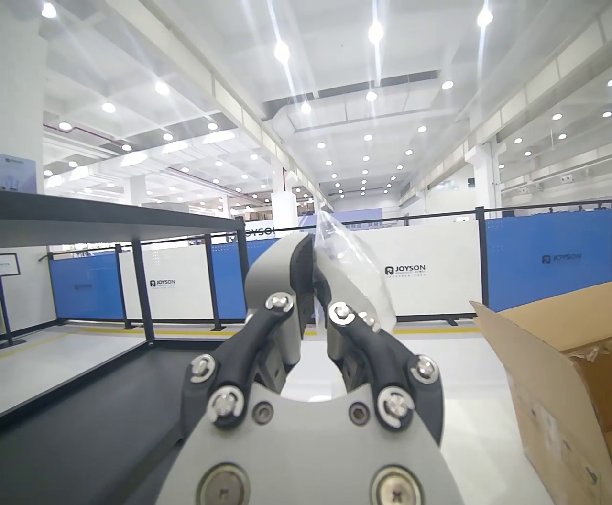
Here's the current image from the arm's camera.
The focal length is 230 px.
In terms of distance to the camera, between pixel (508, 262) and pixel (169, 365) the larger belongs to pixel (508, 262).
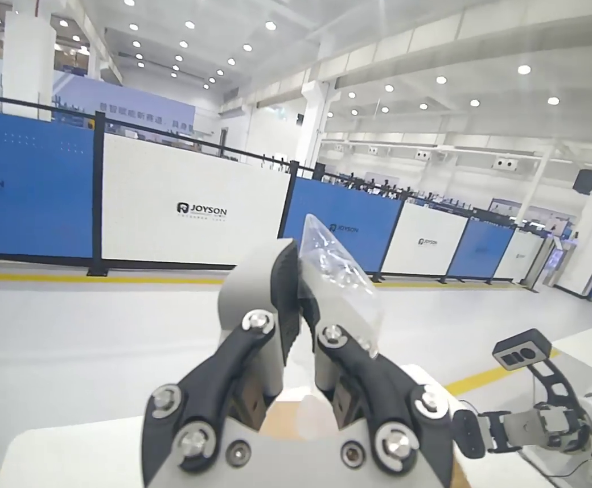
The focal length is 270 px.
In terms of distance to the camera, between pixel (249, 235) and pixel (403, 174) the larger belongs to pixel (403, 174).
